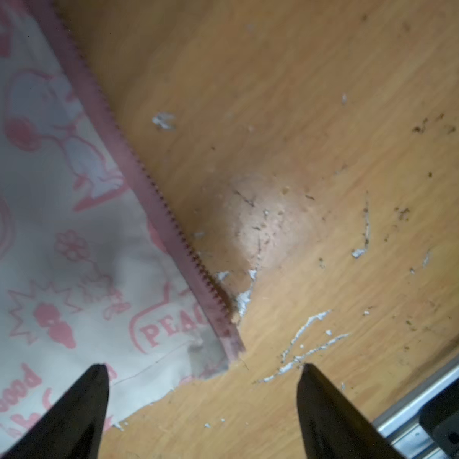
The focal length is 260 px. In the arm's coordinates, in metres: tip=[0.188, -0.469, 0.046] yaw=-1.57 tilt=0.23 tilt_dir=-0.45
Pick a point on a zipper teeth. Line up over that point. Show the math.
Zipper teeth: at (200, 266)
Where the gripper would land: (190, 320)
Gap right in the image: about 0.005 m
Gap up in the image: about 0.027 m
Image right, in the arm's axes = (cos(yaw), sin(yaw)) = (cos(-1.57), sin(-1.57)) = (0.001, -1.000)
Image up, in the arm's axes = (-sin(yaw), cos(yaw)) = (1.000, 0.001)
Move = gap right * image right + gap up * image up = 0.005 * (0.001, -1.000) + 0.027 * (1.000, 0.001) = (0.027, -0.005) m
New position = tip + move = (0.188, -0.469) + (0.027, -0.005) = (0.215, -0.474) m
Distance to move = sqrt(0.027^2 + (-0.005)^2) = 0.027 m
Lined up before moving (within 0.02 m)? 0.027 >= 0.02, so no
